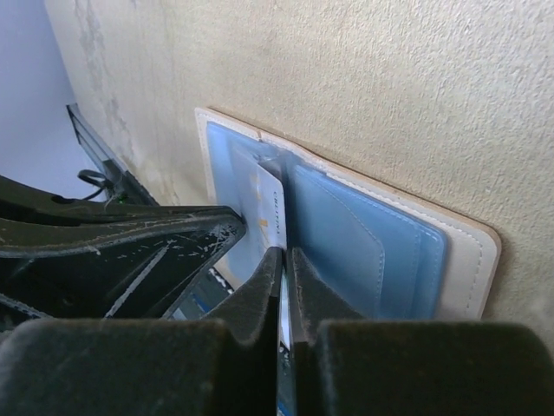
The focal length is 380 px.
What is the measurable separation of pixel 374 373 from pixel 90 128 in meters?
0.568

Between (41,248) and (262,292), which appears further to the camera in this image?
(41,248)

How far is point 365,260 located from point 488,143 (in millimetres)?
59

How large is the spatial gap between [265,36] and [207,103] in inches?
2.65

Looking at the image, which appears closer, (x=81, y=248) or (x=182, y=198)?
(x=81, y=248)

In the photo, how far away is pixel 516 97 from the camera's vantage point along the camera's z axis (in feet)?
0.249

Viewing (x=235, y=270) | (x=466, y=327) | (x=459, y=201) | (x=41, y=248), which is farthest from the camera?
(x=235, y=270)

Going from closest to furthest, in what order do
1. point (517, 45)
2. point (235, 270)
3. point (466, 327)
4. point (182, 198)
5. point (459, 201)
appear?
1. point (466, 327)
2. point (517, 45)
3. point (459, 201)
4. point (235, 270)
5. point (182, 198)

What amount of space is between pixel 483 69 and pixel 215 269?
24.0cm

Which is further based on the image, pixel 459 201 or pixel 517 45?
pixel 459 201

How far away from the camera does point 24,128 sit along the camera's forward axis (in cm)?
55.7

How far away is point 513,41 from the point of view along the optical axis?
0.073 metres

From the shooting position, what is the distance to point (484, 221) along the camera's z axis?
0.300ft

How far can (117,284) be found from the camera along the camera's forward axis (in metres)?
0.167

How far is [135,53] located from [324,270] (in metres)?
0.205

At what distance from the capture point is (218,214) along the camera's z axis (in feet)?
0.583

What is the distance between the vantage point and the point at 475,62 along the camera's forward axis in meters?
0.080

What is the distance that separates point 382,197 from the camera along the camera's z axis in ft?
0.372

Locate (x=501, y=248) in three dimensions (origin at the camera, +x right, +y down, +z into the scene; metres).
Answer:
(0.055, 0.010, 0.090)

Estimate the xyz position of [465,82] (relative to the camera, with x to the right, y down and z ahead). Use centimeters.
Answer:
(4.2, -2.8, 8.4)

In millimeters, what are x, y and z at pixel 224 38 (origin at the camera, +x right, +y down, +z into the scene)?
(-22, -72, 161)

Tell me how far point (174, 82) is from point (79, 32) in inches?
8.81

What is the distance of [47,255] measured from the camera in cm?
14.2
